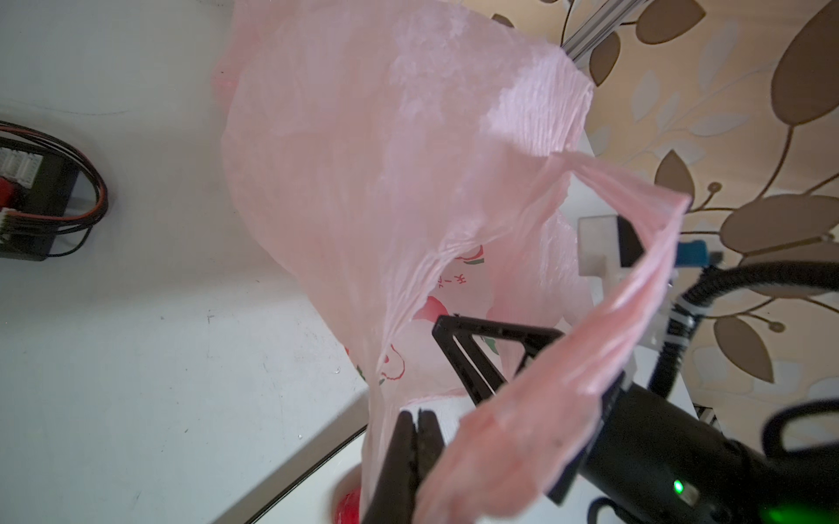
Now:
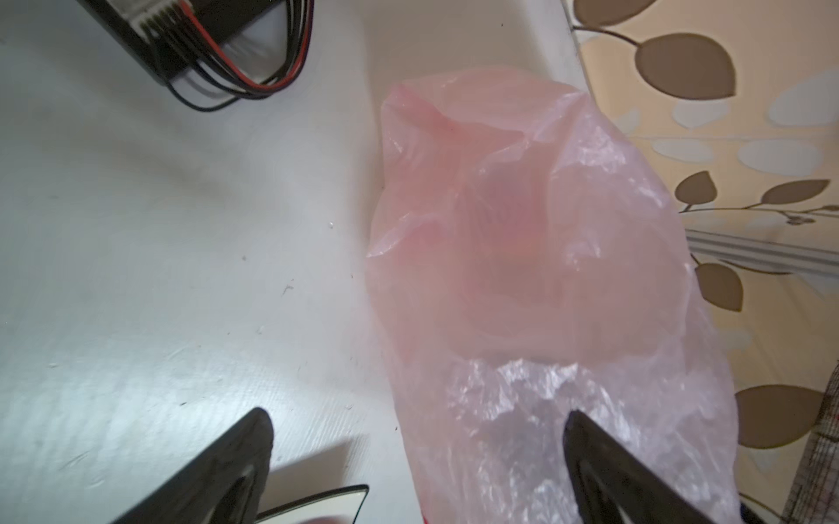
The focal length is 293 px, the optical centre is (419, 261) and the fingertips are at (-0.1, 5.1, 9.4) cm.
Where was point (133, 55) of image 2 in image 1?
[5, 256]
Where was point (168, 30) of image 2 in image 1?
[12, 229]
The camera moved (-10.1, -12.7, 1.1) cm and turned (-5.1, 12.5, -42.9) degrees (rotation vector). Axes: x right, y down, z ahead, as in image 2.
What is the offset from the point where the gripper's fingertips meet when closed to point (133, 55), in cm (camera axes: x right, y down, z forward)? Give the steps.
In image 1: (5, 256)
Lens distortion: small
With the camera's turn undone = (5, 256) rotated by (5.1, -12.5, 42.9) degrees = (-102, -238)
Parallax in y = -238 - 55 = -293 px
Pixels from centre = -238 - 261 = -499 px
Depth = (focal length * move down - pixels from centre * move ahead) / parallax = (293 * (-12.7) - (-499) * 1.1) / (-293) = (-3721.1 - (-548.9)) / (-293) = -3172.2 / (-293) = 10.8 cm
Right of the camera ≈ -10.6 cm
Down from the camera ≈ -7.1 cm
Offset = (right, down, depth) - fingertips = (-10.6, -7.1, 10.8) - (-0.1, 5.1, 9.4) = (-10.5, -12.2, 1.4) cm
Between the fingers? no
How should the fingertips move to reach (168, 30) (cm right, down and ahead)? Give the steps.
In image 1: (12, 229)
Lens distortion: small
With the camera's turn undone = (12, 229) rotated by (5.1, -12.5, 42.9) degrees = (-62, -257)
Parallax in y = -257 - 30 = -287 px
Pixels from centre = -257 - 261 = -518 px
Depth = (focal length * move down - pixels from centre * move ahead) / parallax = (293 * (-12.7) - (-518) * 1.1) / (-287) = (-3721.1 - (-569.8)) / (-287) = -3151.3 / (-287) = 11.0 cm
Right of the camera ≈ -9.5 cm
Down from the camera ≈ -8.2 cm
Offset = (right, down, depth) - fingertips = (-9.5, -8.2, 11.0) - (-0.1, 5.1, 9.4) = (-9.4, -13.3, 1.6) cm
Between the fingers? no
